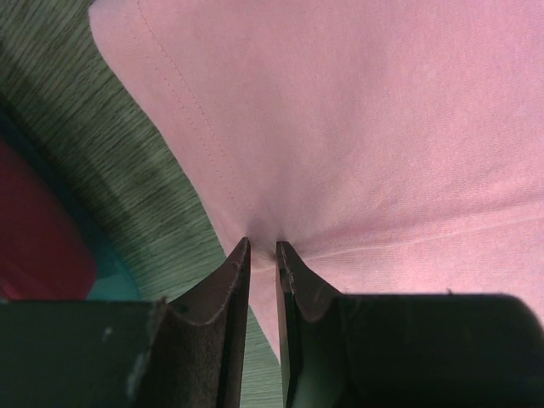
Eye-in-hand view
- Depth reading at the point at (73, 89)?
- Around 6.1 inches
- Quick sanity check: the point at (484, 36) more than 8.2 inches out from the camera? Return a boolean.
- False
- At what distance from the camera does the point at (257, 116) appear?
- Around 5.2 inches
